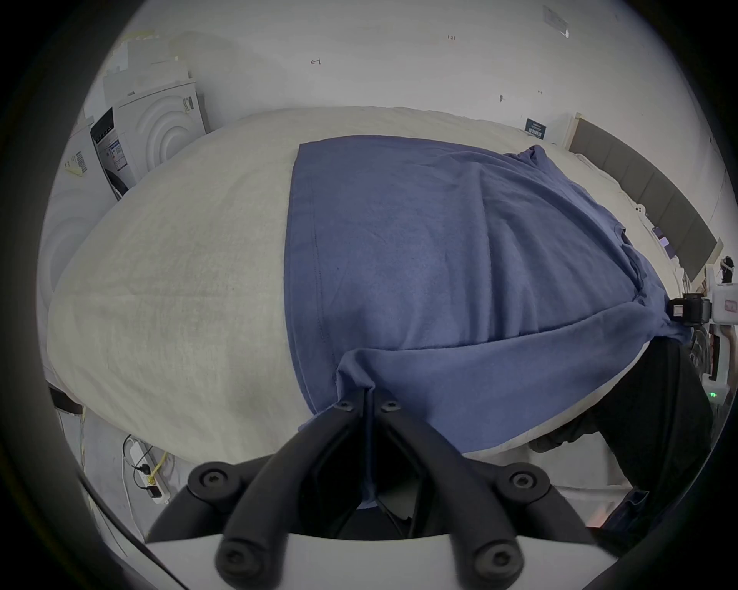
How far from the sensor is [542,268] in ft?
0.495

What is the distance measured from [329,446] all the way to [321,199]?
0.628 feet

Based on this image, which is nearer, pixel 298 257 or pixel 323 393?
pixel 323 393

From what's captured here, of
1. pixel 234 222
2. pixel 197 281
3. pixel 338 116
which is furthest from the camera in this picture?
pixel 338 116

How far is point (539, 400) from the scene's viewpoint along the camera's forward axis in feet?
0.327

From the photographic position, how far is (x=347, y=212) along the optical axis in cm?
17.5

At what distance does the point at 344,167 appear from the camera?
9.02 inches

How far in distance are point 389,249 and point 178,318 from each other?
161mm

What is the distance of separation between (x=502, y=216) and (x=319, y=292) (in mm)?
190

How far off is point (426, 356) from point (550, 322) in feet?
0.353

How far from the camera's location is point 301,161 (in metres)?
0.247

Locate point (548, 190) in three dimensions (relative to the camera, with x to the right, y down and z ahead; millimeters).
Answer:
(272, -160, 232)

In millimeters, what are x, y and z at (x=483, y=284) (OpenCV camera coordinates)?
(79, -7, 138)

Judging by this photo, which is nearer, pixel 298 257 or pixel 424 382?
pixel 424 382

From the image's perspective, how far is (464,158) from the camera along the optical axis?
0.886ft

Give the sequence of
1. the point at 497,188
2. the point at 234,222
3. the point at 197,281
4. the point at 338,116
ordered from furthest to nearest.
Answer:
the point at 338,116, the point at 497,188, the point at 234,222, the point at 197,281

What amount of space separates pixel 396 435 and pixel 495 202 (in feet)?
0.772

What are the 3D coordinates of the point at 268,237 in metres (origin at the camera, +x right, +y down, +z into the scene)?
(-0.081, -0.046, 0.159)

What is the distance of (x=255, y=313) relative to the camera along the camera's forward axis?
0.121 metres

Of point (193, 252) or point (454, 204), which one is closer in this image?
point (193, 252)

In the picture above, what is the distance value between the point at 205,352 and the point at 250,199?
16.7cm

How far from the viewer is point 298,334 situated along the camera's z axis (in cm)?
11.7

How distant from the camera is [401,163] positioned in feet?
0.781
